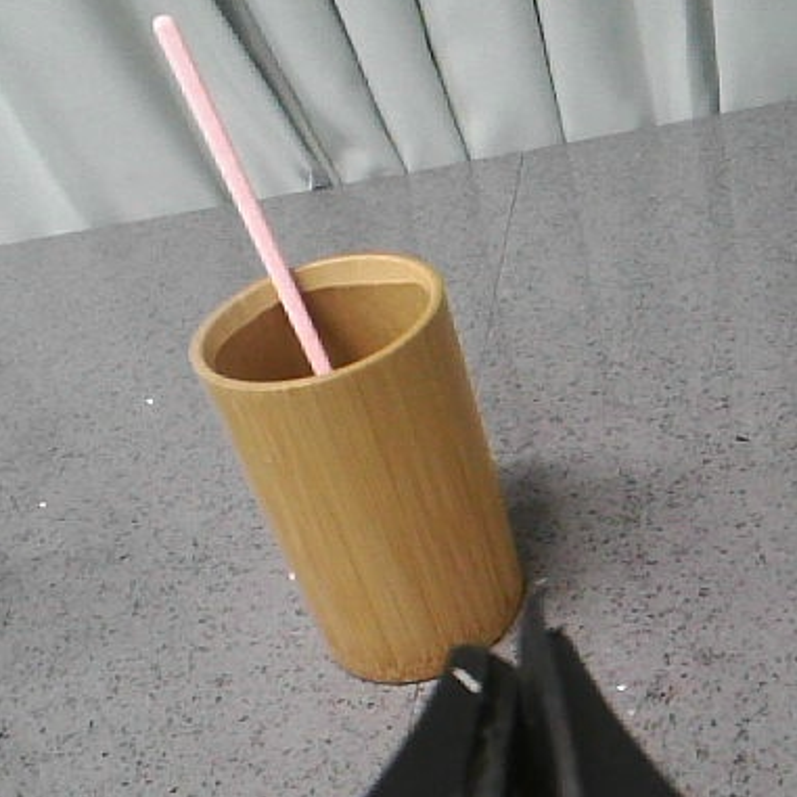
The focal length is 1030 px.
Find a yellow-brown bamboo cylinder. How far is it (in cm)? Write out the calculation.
Pixel: (365, 465)
Opposite edges: (268, 516), (480, 416)
Apparent span = sqrt((480 - 268)**2 + (516 - 416)**2) = 234 px
Real span ~ 7.6 cm
Depth = focal length * real span / apparent span = 1030 * 7.6 / 234 = 33.5 cm
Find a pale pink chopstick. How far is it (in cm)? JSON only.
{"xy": [243, 193], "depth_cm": 33.7}
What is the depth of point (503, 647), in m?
0.37
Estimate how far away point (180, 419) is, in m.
0.55
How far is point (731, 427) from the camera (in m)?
0.44
